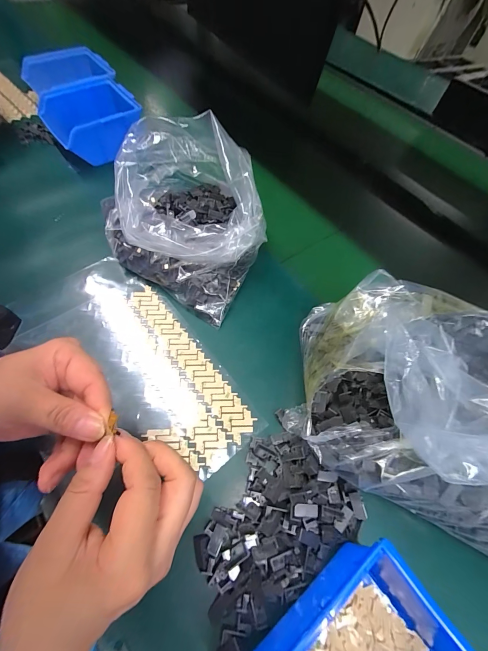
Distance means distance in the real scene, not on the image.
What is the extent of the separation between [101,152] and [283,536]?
580 millimetres

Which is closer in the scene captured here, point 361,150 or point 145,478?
point 145,478

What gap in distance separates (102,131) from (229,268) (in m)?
0.32

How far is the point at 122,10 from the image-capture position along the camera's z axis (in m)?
0.96

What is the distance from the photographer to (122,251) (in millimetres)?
365

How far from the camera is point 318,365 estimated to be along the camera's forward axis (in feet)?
0.92

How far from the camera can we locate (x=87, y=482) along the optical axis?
15.0cm

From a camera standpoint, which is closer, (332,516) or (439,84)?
(332,516)

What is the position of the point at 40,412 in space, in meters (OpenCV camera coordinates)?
(-0.119, 0.051, 0.167)

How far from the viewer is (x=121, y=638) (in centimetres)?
21.6

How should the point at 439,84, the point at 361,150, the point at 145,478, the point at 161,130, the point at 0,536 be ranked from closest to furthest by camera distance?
the point at 145,478 → the point at 0,536 → the point at 161,130 → the point at 361,150 → the point at 439,84

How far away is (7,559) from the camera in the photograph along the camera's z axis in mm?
260

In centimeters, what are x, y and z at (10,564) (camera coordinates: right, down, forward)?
(-21.2, 21.6, 25.9)

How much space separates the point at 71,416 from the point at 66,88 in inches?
22.74

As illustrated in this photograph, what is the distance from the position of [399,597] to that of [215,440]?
0.19 m

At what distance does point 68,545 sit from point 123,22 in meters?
1.40

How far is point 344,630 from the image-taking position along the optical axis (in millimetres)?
222

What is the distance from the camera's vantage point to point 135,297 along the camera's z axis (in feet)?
1.19

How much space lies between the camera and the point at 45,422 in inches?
6.56

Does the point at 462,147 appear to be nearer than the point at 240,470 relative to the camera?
No

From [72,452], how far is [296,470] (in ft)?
0.60

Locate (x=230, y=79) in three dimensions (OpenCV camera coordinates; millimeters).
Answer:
(-34, -628, 730)

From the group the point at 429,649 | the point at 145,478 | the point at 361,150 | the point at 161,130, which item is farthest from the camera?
the point at 361,150
